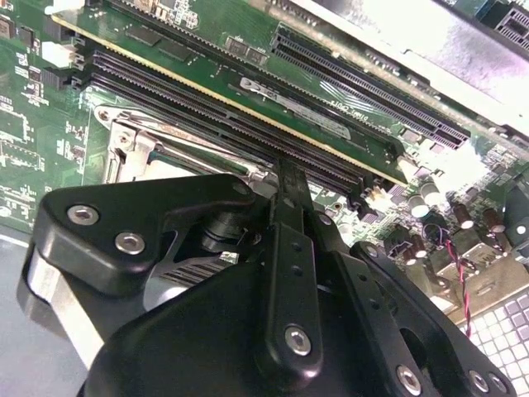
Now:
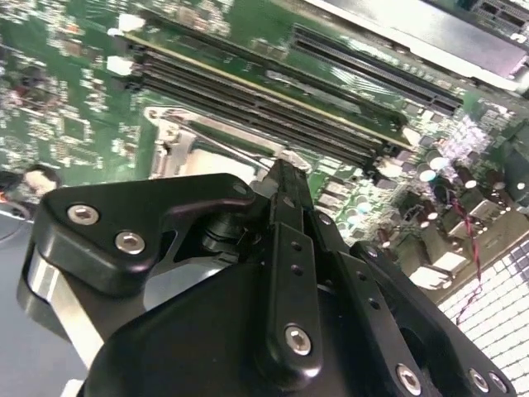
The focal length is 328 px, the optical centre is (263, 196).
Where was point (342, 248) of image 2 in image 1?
on the gripper
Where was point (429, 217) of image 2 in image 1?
[417, 255]
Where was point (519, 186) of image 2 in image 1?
[519, 230]
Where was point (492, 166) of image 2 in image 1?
[491, 205]
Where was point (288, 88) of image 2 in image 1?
[265, 103]
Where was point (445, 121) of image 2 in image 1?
[447, 153]
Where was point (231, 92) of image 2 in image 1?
[198, 98]
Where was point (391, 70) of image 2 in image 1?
[392, 92]
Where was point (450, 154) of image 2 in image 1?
[447, 188]
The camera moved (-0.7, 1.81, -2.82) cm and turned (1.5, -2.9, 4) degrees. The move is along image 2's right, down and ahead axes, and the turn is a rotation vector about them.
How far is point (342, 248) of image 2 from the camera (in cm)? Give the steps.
Match in image 1: it moves with the camera, so can't triangulate
Depth ≈ 11.3 cm
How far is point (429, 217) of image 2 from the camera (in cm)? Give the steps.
Match in image 1: (417, 255)
Lens distortion: small
Corrected for the turn = (417, 255) rotated by (-1.5, 2.9, -4) degrees = (443, 254)
Disparity in y = 254 - 217 = 37 px
Pixels from centre = 254 - 196 = 58 px
Depth = (focal length * move down - pixels from centre * move ahead) / disparity = (328 * 1.81 - 58 * (-2.82)) / 37 = (593.68 - (-163.56)) / 37 = 757.24 / 37 = 20.5 cm
